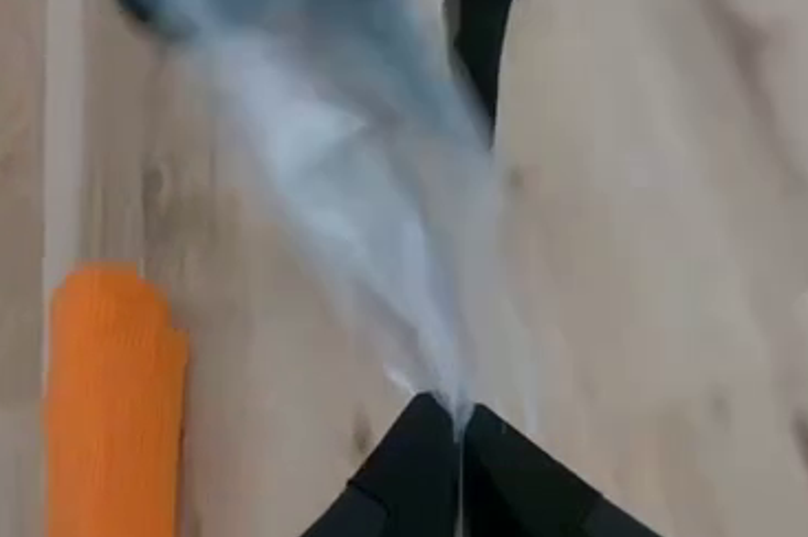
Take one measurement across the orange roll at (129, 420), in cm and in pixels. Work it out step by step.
True size ≈ 4.9 cm
Opposite edges: (44, 416), (182, 424)
Size in the image = √((182 − 44)² + (424 − 416)²) = 138 px
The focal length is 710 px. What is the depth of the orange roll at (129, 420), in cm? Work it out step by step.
Distance from the camera = focal length × true size / size in the image = 710 × 4.9 / 138 = 25.2 cm
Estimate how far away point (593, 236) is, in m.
0.325
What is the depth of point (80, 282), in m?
0.263
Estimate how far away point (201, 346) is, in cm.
29.7
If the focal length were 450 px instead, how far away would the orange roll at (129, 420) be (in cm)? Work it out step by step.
Distance from the camera = focal length × true size / size in the image = 450 × 4.9 / 138 = 16.0 cm
